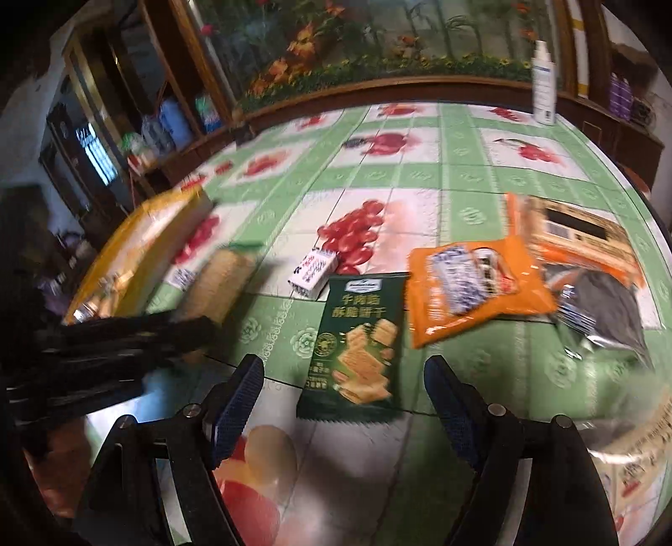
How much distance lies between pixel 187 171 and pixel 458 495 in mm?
1810

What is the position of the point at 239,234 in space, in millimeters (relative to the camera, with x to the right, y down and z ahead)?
(-109, -58, 254)

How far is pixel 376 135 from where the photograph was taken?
0.339 m

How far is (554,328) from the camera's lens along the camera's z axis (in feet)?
0.373

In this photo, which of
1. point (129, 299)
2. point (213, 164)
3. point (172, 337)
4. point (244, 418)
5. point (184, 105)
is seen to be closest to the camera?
point (244, 418)

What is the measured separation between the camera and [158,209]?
35.0 cm

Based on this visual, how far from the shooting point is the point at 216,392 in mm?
81

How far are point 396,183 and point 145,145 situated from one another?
202.9 centimetres

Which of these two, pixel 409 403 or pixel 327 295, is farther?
pixel 327 295

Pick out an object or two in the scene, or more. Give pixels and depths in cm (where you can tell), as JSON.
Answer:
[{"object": "orange snack pack", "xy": [470, 289], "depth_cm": 12.0}, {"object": "silver-black pouch", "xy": [596, 311]}, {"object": "white spray bottle", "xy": [544, 84]}, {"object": "orange-edged cracker box", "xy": [584, 234]}, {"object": "dark green biscuit pack", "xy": [359, 348], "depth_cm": 13.2}]

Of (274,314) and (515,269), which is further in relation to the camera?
(274,314)

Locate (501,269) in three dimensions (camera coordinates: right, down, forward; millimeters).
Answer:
(95, -12, 133)

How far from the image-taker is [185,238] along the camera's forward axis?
27.9 centimetres

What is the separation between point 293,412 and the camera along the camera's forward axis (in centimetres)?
12.8

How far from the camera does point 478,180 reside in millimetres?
215

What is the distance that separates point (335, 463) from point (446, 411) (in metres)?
0.063

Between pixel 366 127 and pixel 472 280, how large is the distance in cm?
36.9

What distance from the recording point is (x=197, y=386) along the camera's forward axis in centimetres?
15.2
